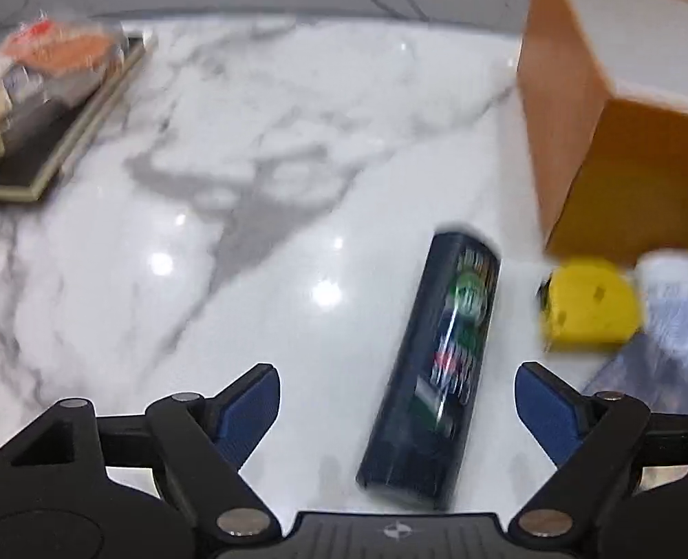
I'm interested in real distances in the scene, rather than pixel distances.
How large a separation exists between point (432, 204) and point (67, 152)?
26.3 centimetres

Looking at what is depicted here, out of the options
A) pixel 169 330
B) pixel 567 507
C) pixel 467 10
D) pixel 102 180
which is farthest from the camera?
pixel 467 10

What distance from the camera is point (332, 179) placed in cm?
32.0

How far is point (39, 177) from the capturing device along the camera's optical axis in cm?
30.4

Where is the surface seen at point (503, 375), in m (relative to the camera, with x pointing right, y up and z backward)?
(0.076, -0.047, -0.236)

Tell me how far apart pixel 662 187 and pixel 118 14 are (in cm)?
169.7

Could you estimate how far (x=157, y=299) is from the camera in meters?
0.269

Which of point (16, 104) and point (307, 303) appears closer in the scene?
point (307, 303)

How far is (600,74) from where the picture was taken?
0.193 m

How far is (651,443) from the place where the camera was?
81 mm

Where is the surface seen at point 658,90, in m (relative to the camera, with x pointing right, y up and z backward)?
(0.273, 0.164, -0.367)

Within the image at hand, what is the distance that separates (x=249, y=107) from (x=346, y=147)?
91 mm

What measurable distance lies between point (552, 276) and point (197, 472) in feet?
0.714

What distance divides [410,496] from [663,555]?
0.142m

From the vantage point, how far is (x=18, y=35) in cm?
36.5

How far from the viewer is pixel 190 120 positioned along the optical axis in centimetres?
36.4

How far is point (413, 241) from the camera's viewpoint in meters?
0.288

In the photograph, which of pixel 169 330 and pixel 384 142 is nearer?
pixel 169 330

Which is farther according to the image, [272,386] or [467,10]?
[467,10]

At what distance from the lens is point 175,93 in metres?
0.388

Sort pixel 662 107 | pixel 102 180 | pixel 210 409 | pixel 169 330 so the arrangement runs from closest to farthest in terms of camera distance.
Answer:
pixel 210 409, pixel 662 107, pixel 169 330, pixel 102 180

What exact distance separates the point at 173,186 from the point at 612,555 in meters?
0.321

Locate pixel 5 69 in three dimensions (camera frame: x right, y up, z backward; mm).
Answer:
(-285, 166, -331)
